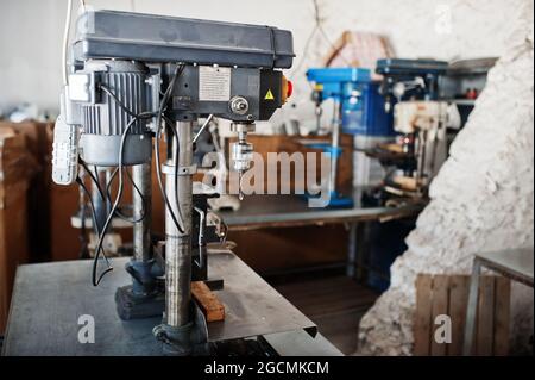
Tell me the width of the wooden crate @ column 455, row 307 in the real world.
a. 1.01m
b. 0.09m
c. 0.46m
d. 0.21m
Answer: c. 0.46m
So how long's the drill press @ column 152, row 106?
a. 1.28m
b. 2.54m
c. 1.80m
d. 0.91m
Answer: d. 0.91m
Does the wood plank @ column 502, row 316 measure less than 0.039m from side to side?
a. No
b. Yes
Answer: a. No
